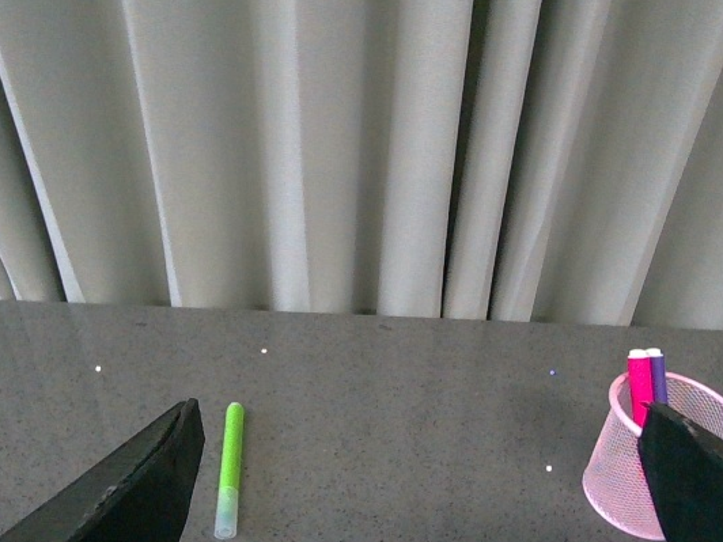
1. Estimate how much forward motion is left before the fingertips draw even with the pink pen at (636,362).
approximately 0.247 metres
2. In this wrist-cam shot, is the lime-green marker at (233,444) on the left or the right side of the fingers?
left
3. am i left of the pink pen at (636,362)
Reply YES or NO.
YES
4. Can you tell how far the lime-green marker at (233,444) is from the camera?
approximately 0.453 metres
